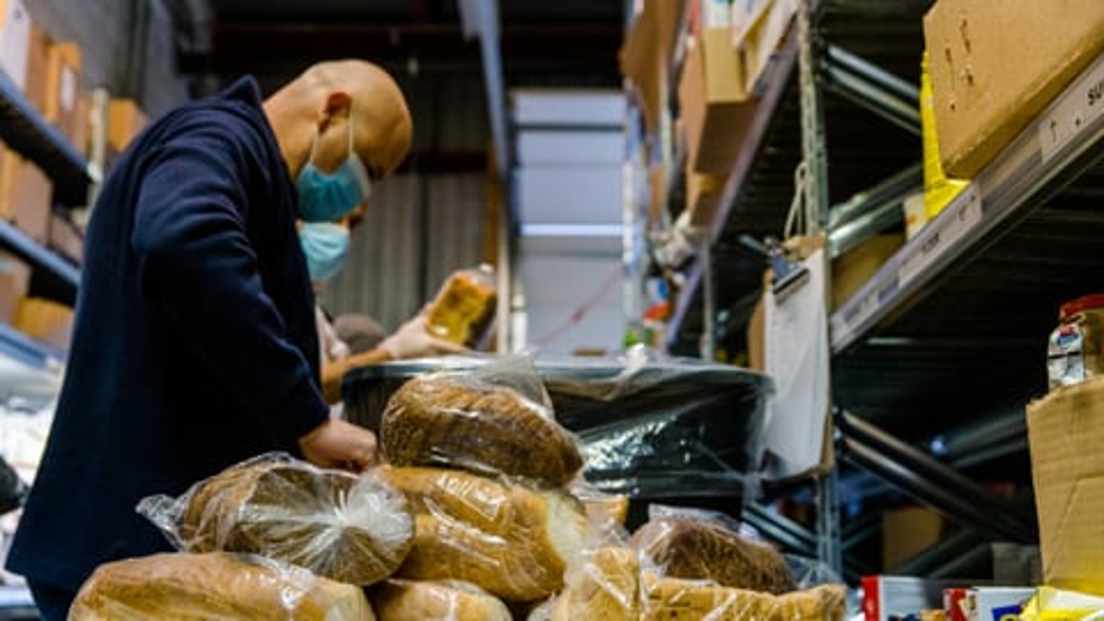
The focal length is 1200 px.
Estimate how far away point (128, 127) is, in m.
4.691
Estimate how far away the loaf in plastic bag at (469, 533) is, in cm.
101.4
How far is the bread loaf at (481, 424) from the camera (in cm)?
108.0
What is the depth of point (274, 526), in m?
0.939
